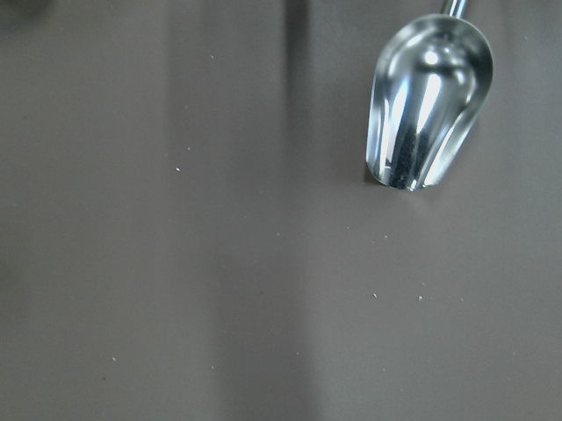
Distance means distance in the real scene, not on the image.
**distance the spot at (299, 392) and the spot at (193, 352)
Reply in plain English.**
Straight line: 10.7 cm.

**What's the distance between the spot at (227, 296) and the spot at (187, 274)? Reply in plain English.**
Around 4.6 cm.

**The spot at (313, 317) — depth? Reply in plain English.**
It's 38.1 cm away.

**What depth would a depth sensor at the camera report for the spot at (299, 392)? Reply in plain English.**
Estimated at 37.8 cm.

